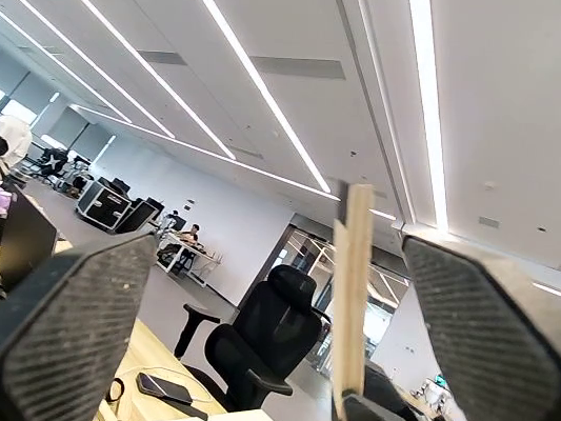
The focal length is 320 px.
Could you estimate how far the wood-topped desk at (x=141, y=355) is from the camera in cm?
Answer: Approximately 86.7 cm.
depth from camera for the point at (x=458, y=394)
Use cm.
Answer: Approximately 6.8 cm.
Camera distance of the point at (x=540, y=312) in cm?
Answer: Approximately 5.2 cm.
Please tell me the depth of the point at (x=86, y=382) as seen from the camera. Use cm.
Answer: Approximately 6.3 cm.
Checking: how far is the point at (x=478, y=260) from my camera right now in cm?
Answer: Approximately 6.5 cm.
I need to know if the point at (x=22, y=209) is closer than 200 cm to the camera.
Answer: Yes.
